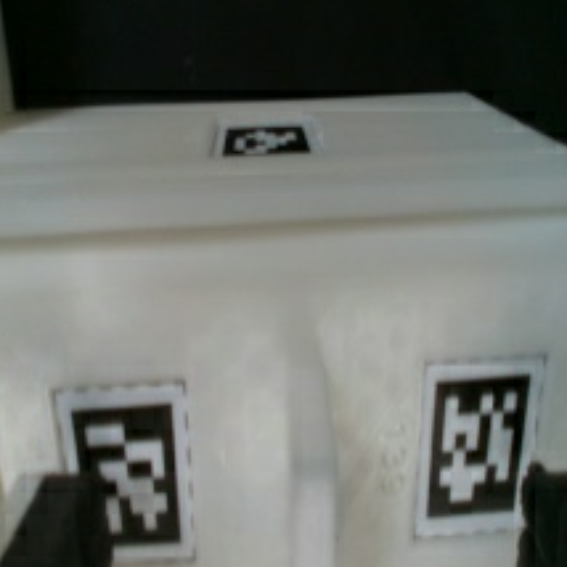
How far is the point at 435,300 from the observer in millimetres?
83

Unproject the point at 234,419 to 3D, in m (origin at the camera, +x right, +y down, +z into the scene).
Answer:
(-0.010, 0.016, 0.086)

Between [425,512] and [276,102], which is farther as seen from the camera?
[276,102]

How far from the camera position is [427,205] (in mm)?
80

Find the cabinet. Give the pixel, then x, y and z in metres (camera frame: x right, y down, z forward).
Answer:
(276, 250), at (-0.001, -0.004, 0.078)

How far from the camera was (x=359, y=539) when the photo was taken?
0.310 feet

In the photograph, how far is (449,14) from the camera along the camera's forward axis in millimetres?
125

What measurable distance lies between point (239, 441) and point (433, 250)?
1.74 inches

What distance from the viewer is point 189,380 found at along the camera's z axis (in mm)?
83

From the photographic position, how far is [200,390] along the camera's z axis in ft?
0.274

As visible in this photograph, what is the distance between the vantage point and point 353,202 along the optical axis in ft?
0.261

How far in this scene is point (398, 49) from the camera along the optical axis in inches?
4.96

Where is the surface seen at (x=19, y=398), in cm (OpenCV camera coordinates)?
(-5.1, 1.2, 8.1)

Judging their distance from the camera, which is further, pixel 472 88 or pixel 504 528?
pixel 472 88

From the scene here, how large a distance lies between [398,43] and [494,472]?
0.240ft

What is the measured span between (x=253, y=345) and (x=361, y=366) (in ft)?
0.073

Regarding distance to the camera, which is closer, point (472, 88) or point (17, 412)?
point (17, 412)
